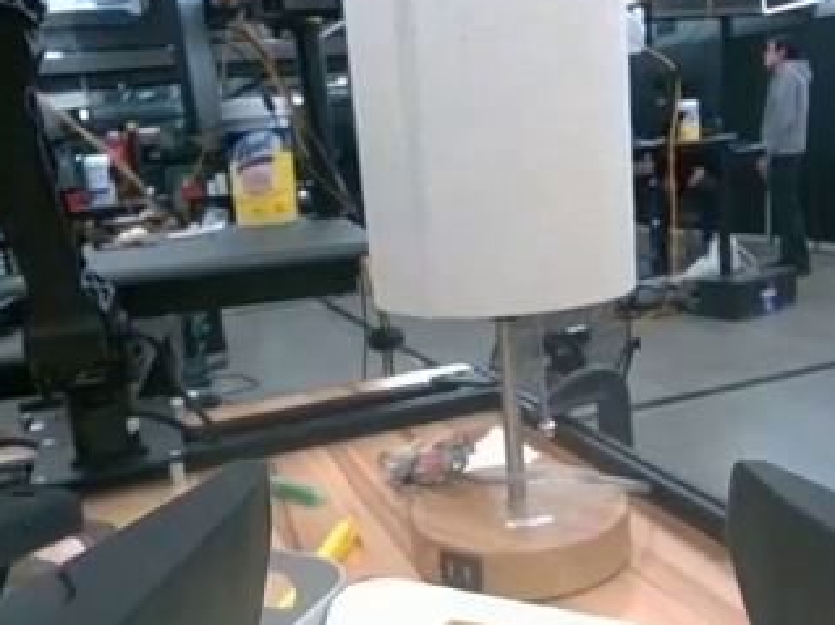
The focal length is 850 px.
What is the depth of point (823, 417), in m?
3.223
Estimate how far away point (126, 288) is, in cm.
102.0
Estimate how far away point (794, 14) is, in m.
4.829
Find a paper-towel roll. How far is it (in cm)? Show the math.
Pixel: (488, 43)
Opposite edges: (353, 101), (628, 87)
Apparent size = √((628 - 353)² + (101 - 87)²) = 275 px
Physical size ≈ 14.1 cm
Distance from the camera = focal length · physical size / apparent size = 850 · 14.1 / 275 = 43.6 cm
